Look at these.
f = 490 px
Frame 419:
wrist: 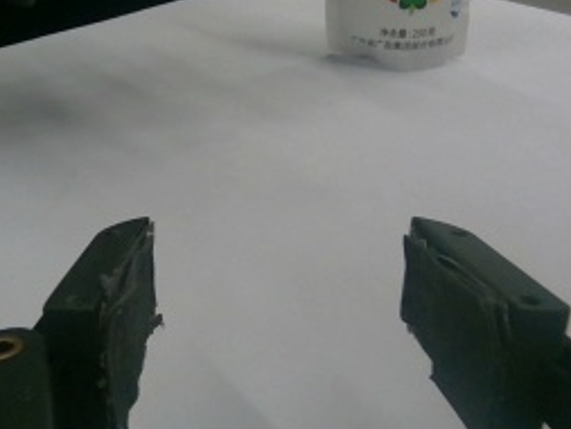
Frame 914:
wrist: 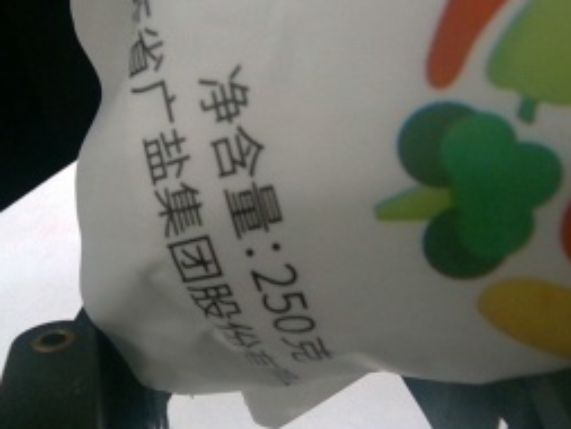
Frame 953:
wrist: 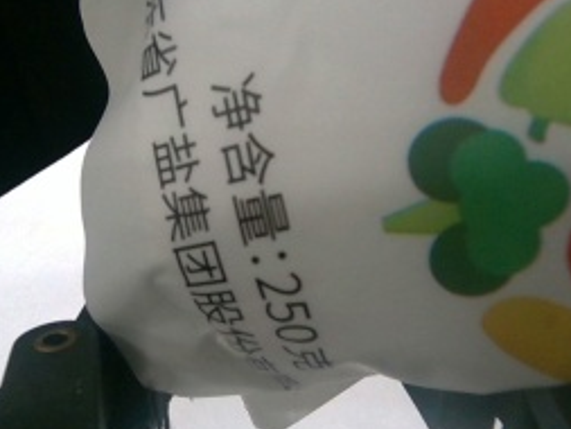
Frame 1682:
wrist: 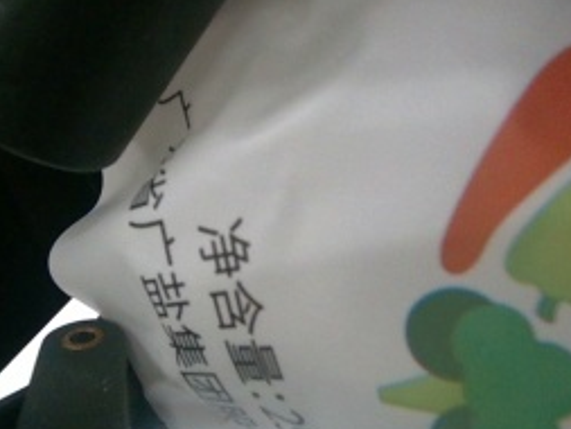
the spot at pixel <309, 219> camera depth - 6.2 centimetres
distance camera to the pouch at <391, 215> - 5.7 centimetres
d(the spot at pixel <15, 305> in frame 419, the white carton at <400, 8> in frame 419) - 28.1 centimetres
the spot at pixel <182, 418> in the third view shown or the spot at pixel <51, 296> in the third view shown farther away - the spot at pixel <51, 296> in the third view shown
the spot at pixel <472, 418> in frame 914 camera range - 8.0 centimetres
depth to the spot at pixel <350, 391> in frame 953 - 19.2 centimetres
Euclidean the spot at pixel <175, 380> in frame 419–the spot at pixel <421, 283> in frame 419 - 10.3 centimetres
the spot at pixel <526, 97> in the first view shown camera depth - 32.2 centimetres
